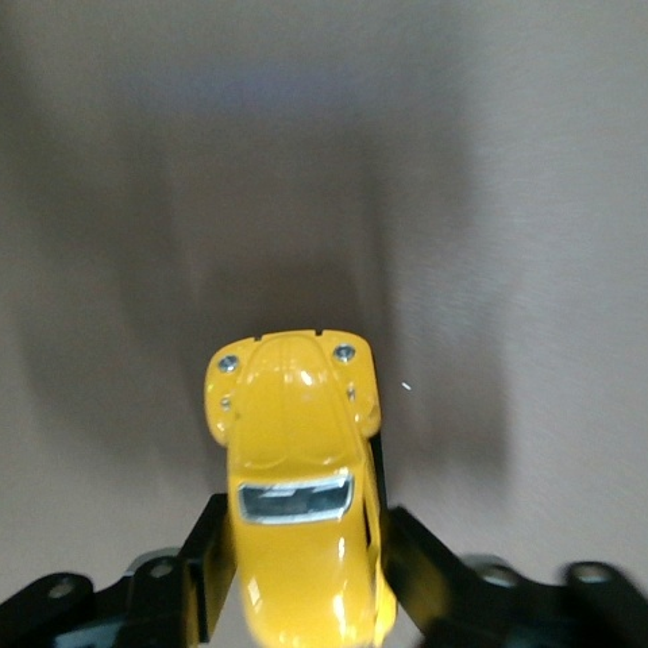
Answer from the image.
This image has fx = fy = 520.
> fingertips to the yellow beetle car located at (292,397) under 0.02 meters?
no
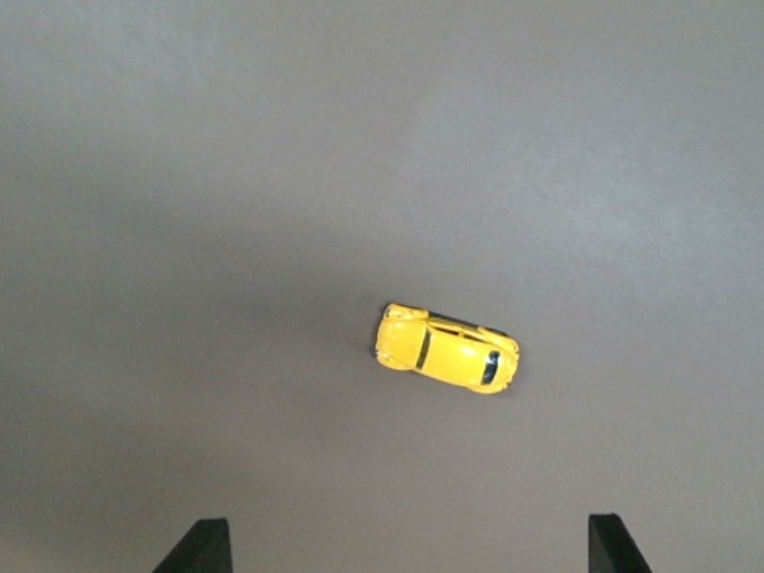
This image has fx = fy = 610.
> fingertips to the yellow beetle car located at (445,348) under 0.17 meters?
no
